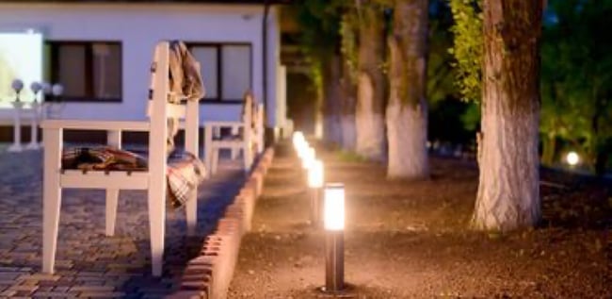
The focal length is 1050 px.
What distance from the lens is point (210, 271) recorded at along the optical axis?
5375 mm

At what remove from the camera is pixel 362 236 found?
8.46 m

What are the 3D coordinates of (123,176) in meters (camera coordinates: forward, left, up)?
(6.24, 1.09, -0.16)

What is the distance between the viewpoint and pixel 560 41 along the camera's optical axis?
3011 cm

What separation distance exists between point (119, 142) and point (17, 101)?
1261cm

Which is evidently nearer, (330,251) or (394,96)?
(330,251)

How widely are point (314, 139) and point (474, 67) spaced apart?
36250 mm

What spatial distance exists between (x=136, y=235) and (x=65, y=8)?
19.6 metres

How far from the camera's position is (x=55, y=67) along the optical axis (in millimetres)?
26766

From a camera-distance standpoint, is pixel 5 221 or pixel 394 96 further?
pixel 394 96

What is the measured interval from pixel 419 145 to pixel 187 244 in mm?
7265

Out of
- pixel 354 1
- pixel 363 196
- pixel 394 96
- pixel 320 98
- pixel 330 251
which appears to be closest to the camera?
pixel 330 251

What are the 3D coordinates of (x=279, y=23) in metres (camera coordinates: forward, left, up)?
(29.66, 0.76, 3.58)

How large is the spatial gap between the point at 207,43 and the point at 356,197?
15.2 metres

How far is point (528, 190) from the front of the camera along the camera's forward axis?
827cm

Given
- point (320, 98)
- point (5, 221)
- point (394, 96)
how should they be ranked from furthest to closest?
point (320, 98)
point (394, 96)
point (5, 221)

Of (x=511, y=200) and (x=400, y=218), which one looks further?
(x=400, y=218)

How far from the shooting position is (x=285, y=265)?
716cm

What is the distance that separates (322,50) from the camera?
3069 centimetres

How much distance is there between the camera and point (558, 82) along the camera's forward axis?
31484mm

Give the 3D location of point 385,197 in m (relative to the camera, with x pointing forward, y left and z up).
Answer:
(11.80, -0.90, -0.54)

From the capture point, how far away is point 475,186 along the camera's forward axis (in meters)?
12.8

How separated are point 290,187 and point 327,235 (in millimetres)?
7843
